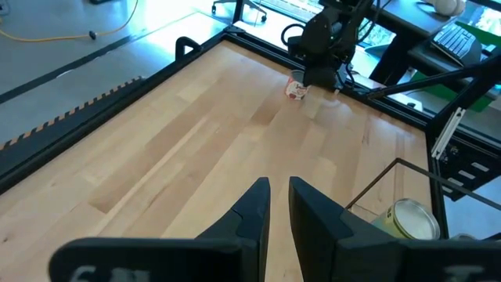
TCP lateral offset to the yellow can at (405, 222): right 206 mm
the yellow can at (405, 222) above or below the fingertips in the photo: below
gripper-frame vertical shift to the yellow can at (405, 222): down 171 mm
